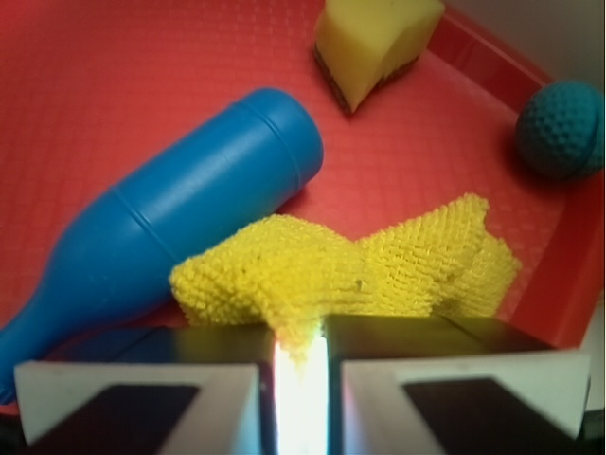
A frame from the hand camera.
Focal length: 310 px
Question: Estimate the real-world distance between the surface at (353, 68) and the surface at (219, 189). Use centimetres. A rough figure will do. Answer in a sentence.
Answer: The direct distance between the surface at (353, 68) and the surface at (219, 189) works out to 8 cm.

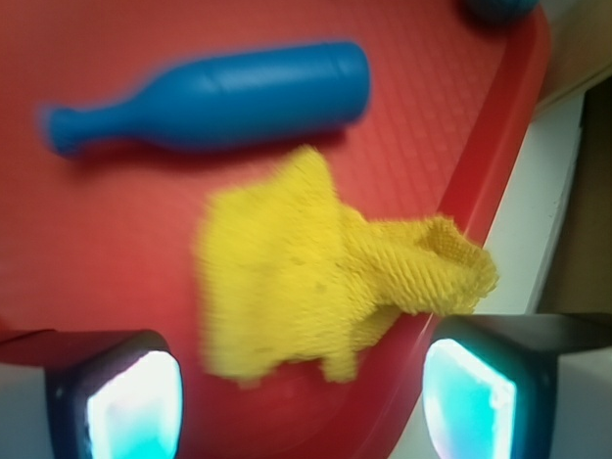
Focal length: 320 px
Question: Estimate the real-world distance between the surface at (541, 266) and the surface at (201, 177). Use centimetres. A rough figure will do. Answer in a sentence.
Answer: The direct distance between the surface at (541, 266) and the surface at (201, 177) works out to 17 cm.

